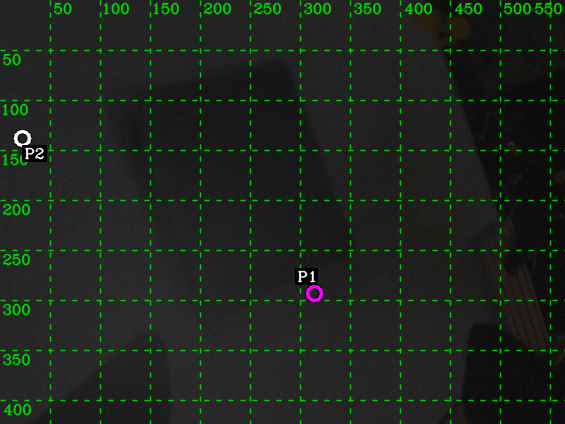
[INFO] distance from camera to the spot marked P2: 284 mm
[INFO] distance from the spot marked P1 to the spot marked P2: 224 mm
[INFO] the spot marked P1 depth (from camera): 409 mm
